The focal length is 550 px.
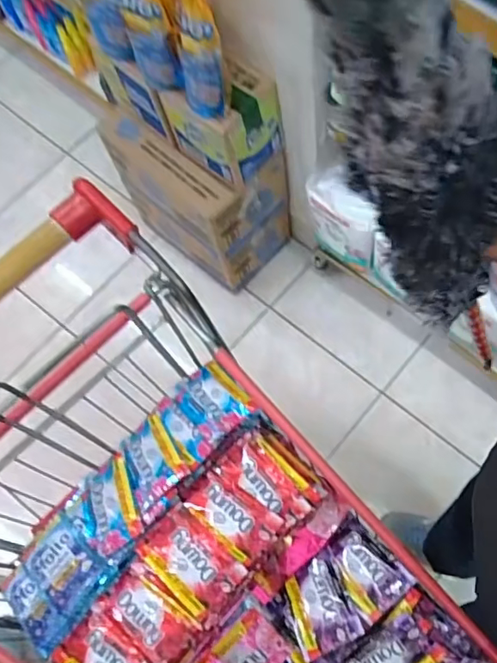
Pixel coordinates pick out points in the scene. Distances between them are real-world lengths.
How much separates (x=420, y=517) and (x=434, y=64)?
112.7 centimetres

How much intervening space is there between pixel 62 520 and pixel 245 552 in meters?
0.24

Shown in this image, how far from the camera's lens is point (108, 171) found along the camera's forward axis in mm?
1842

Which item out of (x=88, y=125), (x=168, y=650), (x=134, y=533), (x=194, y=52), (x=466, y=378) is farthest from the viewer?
(x=88, y=125)

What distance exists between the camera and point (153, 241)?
176.3 centimetres

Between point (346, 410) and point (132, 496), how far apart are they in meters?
0.91

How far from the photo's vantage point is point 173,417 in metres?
0.67

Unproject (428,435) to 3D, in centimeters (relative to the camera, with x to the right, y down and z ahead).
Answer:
(47.9, 27.9, 137.5)

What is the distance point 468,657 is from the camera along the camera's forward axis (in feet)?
1.76

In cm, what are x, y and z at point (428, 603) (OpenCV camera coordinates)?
(20.1, 30.6, 55.5)

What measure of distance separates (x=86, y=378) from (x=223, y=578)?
26.1 cm

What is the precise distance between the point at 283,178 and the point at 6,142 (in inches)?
37.85

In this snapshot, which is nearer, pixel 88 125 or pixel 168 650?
pixel 168 650

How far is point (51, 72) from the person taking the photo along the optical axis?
2.00m

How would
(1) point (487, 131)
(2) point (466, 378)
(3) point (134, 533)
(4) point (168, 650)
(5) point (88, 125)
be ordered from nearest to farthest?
(1) point (487, 131) < (4) point (168, 650) < (3) point (134, 533) < (2) point (466, 378) < (5) point (88, 125)

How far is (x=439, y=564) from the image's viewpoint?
1143mm

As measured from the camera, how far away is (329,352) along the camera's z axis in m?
1.50

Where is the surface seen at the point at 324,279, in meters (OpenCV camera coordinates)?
(0.224, -0.135, 1.578)

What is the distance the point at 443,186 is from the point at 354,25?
4.62 inches

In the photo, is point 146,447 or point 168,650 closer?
point 168,650

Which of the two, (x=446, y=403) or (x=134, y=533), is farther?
(x=446, y=403)

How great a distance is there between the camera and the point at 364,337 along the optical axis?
149.0 centimetres

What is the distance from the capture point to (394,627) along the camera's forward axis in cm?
54.6
